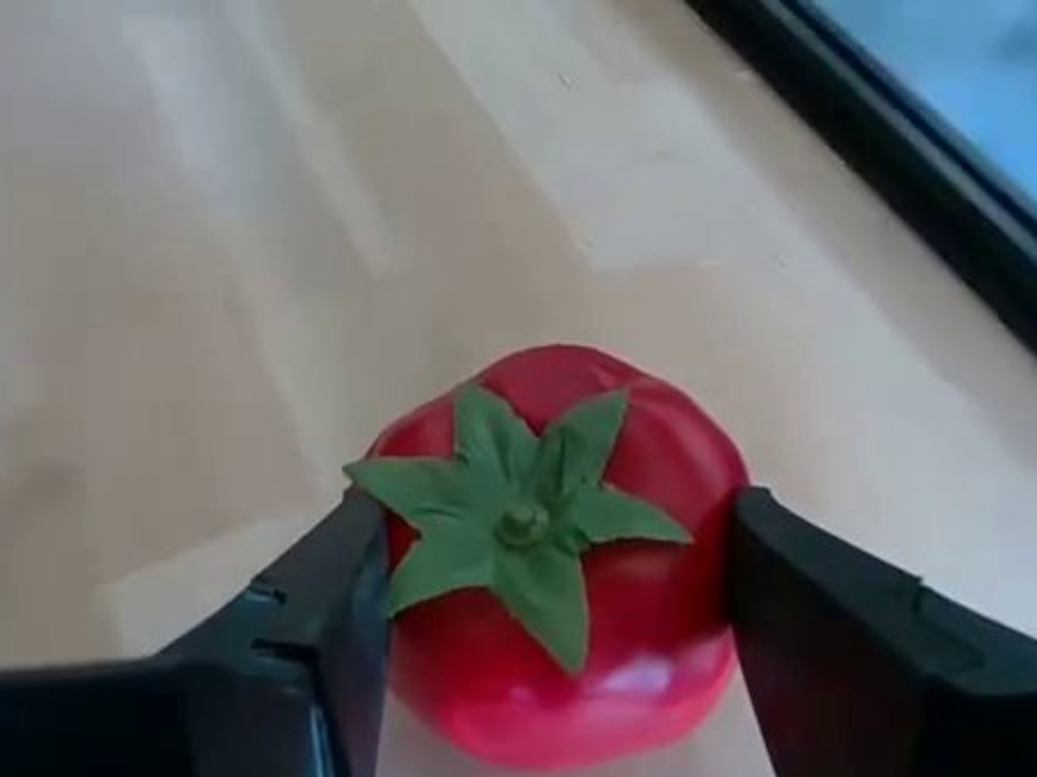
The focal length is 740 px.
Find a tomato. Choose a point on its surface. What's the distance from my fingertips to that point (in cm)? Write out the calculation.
Where the fingertips would meet: pixel (555, 535), depth: about 10.9 cm
Tomato: pixel (561, 468), depth: about 10.2 cm
Ahead = object depth - fingertip depth = 10.2 - 10.9 = -0.7 cm
Right of the fingertips: about 0.0 cm
Down from the fingertips: about -1.0 cm
Distance = sqrt(ahead^2 + right^2 + down^2) = sqrt((-0.7)^2 + 0.0^2 + (-1.0)^2) = 1.2 cm
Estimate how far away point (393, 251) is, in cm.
20.6
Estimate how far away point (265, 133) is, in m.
0.224
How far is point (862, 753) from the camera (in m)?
0.071
